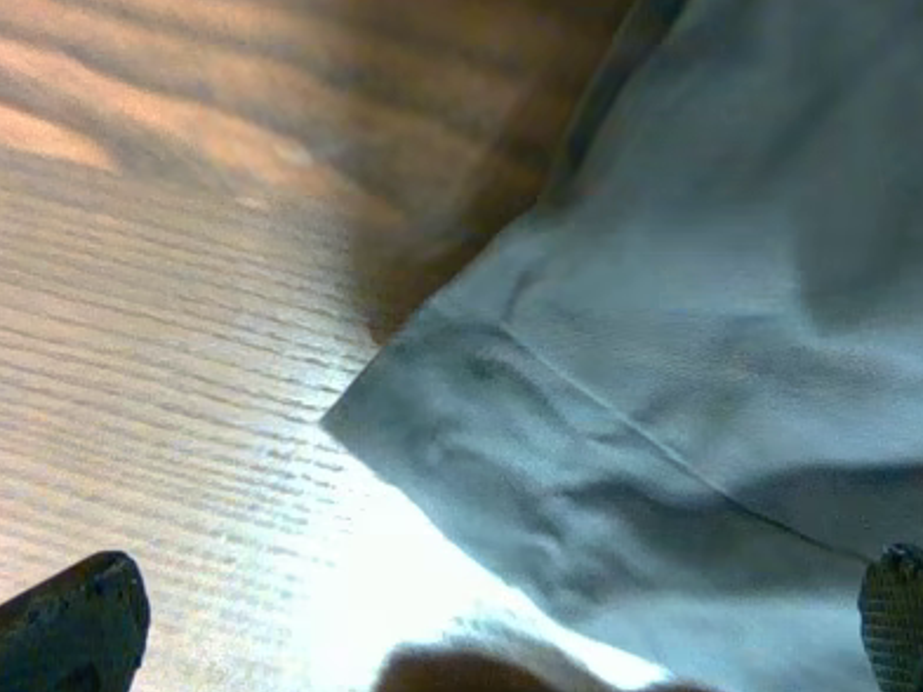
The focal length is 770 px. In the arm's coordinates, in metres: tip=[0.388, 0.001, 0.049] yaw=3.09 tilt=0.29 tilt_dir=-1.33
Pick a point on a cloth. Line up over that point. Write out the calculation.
Cloth: pixel (853, 321)
Going straight down, the gripper lands at: (525, 437)
Offset right in the picture ≈ 0.061 m
Offset up in the picture ≈ 0.025 m
Picture right, in the arm's axes = (cos(yaw), sin(yaw)) = (cos(3.09), sin(3.09)) = (-0.999, 0.052)
Picture up, in the arm's axes = (-sin(yaw), cos(yaw)) = (-0.052, -0.999)
Move = offset right * picture right + offset up * picture up = 0.061 * (-0.999, 0.052) + 0.025 * (-0.052, -0.999) = (-0.062, -0.022) m
New position = tip + move = (0.388, 0.001) + (-0.062, -0.022) = (0.326, -0.021) m
Distance to move = sqrt((-0.062)^2 + (-0.022)^2) = 0.066 m
Lined up already (within 0.02 m)? 0.066 >= 0.02, so no
